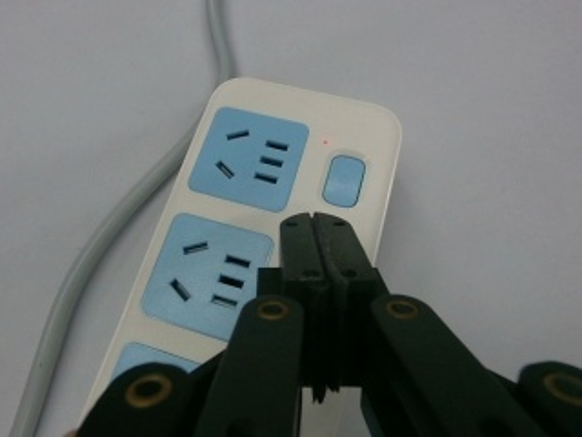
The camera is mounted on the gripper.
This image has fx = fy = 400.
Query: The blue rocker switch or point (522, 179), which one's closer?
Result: The blue rocker switch.
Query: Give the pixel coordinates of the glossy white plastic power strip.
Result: (295, 195)
